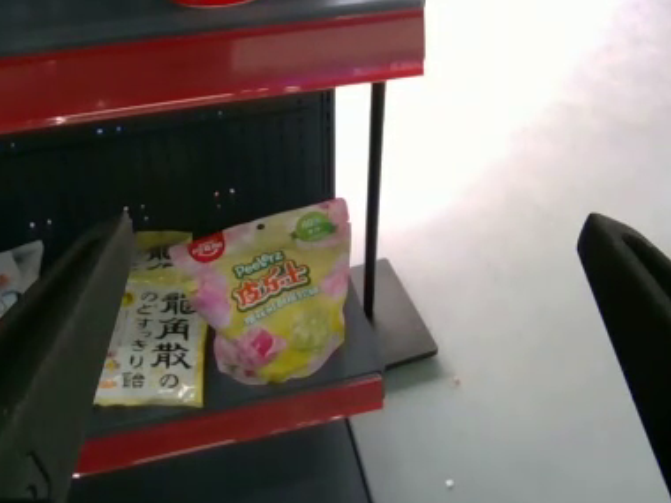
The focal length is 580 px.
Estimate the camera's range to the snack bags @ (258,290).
About 57.8 cm

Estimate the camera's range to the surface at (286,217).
About 53.9 cm

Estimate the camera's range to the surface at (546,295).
About 152.7 cm

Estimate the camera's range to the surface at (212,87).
About 33.8 cm

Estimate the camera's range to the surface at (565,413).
About 130.1 cm

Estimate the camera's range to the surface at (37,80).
About 31.2 cm

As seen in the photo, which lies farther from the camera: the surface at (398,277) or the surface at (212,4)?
The surface at (398,277)

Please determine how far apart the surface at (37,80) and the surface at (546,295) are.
About 142.4 cm

